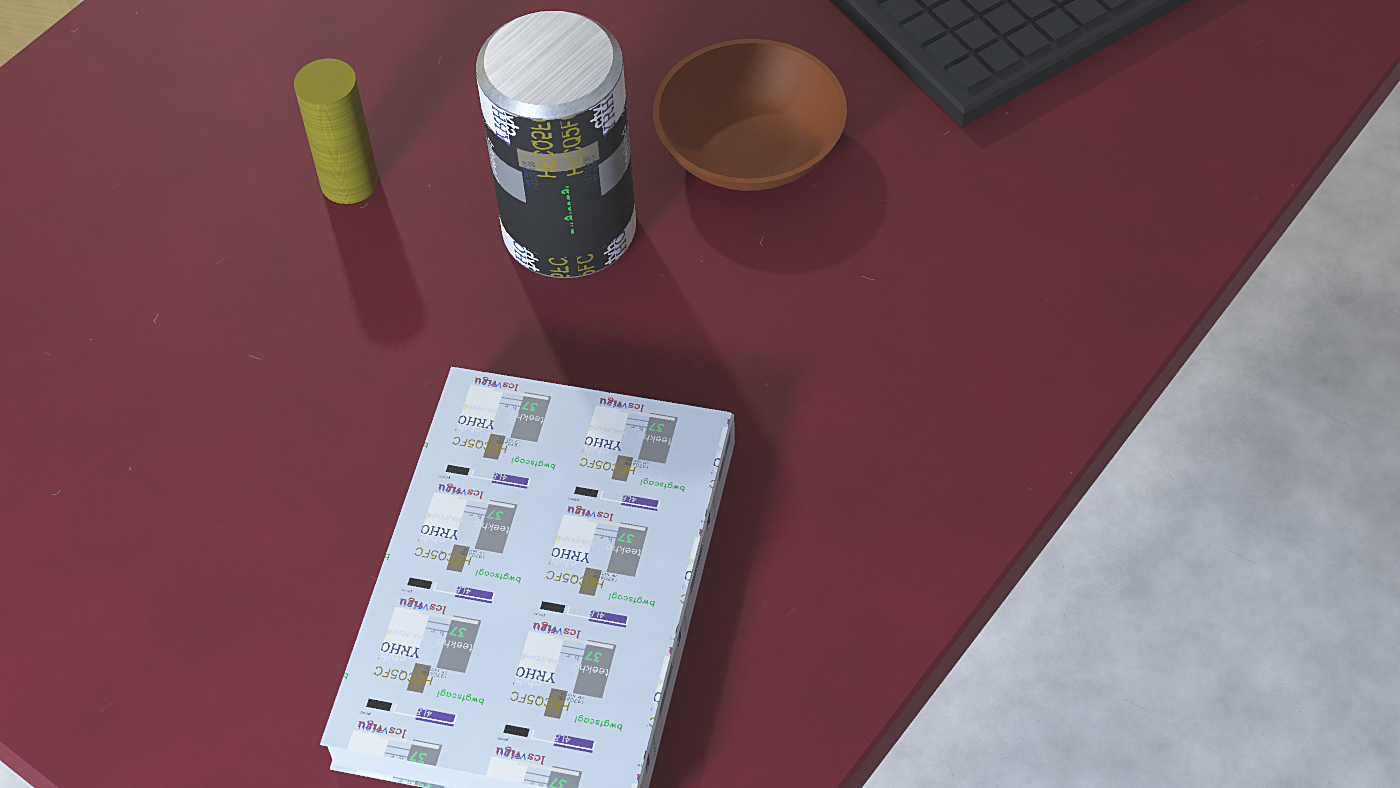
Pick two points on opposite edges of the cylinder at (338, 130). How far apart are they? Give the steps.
Physical size: about 2.8 cm
Endpoints: (308, 138), (365, 124)
Size in pixels = sqrt((365 - 308)^2 + (138 - 124)^2) = 59 px
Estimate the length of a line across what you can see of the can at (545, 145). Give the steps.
Physical size: about 6.4 cm
Endpoints: (489, 150), (628, 138)
Size in pixels = sqrt((628 - 489)^2 + (150 - 138)^2) = 140 px
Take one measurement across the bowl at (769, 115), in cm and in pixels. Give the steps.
Physical size: about 9.6 cm
Endpoints: (653, 115), (846, 115)
Size in pixels = 846 - 653 = 193 px
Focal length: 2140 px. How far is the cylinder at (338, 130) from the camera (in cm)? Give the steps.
Distance from the camera = focal length * physical size / size in pixels = 2140 * 2.8 / 59 = 101.6 cm
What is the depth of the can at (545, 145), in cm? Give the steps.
Distance from the camera = focal length * physical size / size in pixels = 2140 * 6.4 / 140 = 97.8 cm
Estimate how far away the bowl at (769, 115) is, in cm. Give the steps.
Distance from the camera = focal length * physical size / size in pixels = 2140 * 9.6 / 193 = 106.4 cm
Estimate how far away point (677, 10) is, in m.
1.143
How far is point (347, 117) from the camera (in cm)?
102.6
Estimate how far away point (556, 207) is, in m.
0.993
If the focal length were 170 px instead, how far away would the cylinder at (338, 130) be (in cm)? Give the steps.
Distance from the camera = focal length * physical size / size in pixels = 170 * 2.8 / 59 = 8.1 cm
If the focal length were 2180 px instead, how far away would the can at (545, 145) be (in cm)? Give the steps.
Distance from the camera = focal length * physical size / size in pixels = 2180 * 6.4 / 140 = 99.7 cm
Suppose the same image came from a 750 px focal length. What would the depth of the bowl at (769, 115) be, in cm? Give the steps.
Distance from the camera = focal length * physical size / size in pixels = 750 * 9.6 / 193 = 37.3 cm
